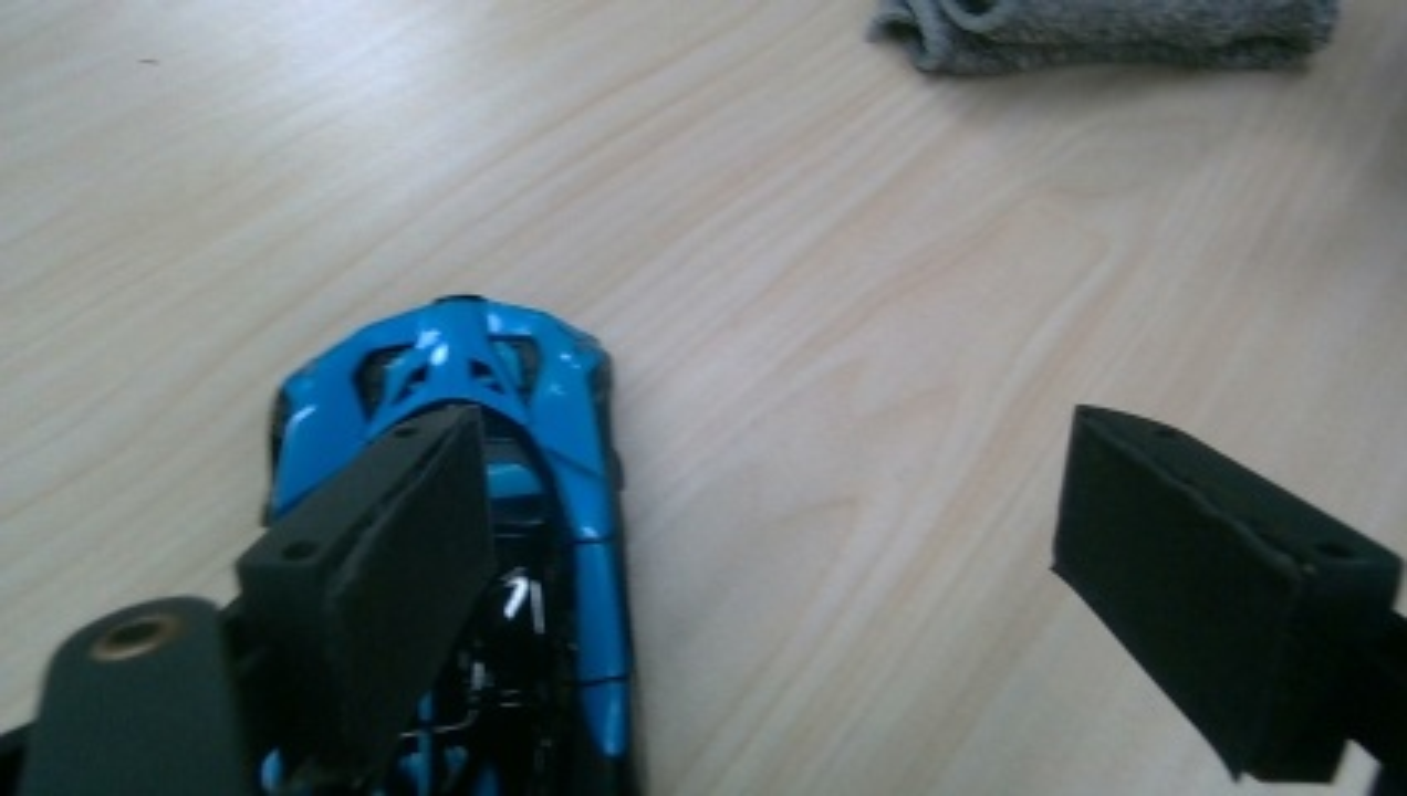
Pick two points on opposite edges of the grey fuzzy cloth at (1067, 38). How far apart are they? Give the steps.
Real size ≈ 14.5 cm
Edge pixels: (894, 38), (1325, 38)
Size in pixels = 1325 - 894 = 431 px
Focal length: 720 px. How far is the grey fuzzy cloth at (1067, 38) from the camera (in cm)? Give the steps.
Distance = focal length * real size / size in pixels = 720 * 14.5 / 431 = 24.2 cm
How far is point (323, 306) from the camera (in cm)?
17.8
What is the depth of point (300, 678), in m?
0.058
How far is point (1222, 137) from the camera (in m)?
0.231
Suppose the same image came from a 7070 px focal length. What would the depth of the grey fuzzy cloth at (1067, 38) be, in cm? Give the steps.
Distance = focal length * real size / size in pixels = 7070 * 14.5 / 431 = 237.9 cm
